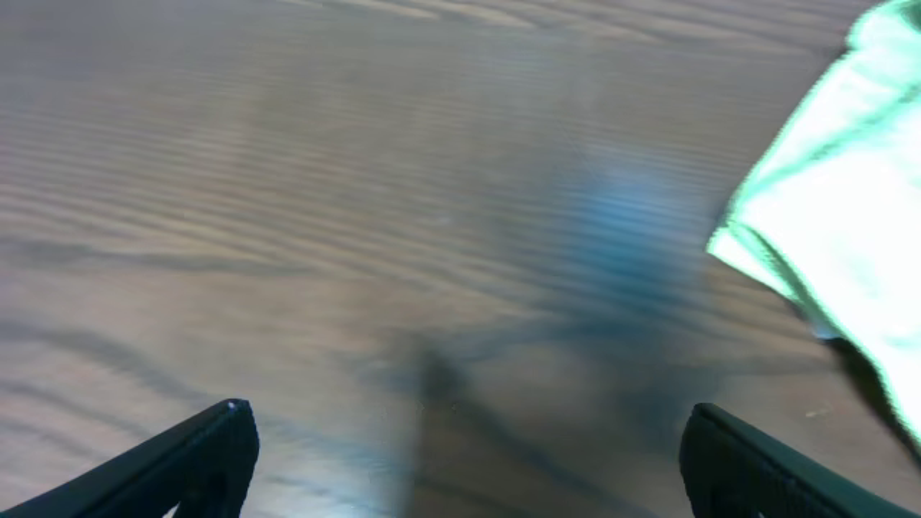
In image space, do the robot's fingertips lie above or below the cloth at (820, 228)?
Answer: Below.
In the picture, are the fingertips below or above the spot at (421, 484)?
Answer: Above.
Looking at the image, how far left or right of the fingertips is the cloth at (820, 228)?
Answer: Right 15.4 centimetres.
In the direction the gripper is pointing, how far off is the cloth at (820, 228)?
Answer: Approx. 11.4 centimetres.
